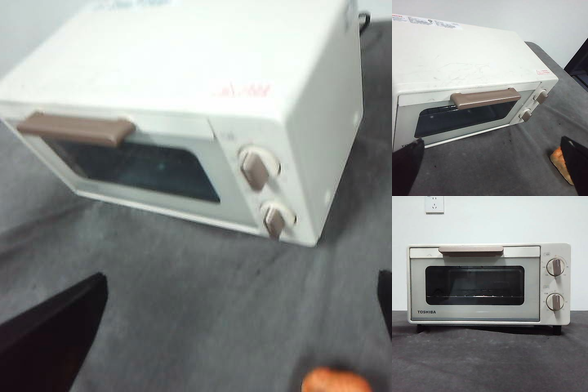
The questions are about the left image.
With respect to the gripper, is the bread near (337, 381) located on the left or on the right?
right
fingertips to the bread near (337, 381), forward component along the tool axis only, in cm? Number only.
11.4
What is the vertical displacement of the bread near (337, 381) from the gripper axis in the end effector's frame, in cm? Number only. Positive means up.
-17.0
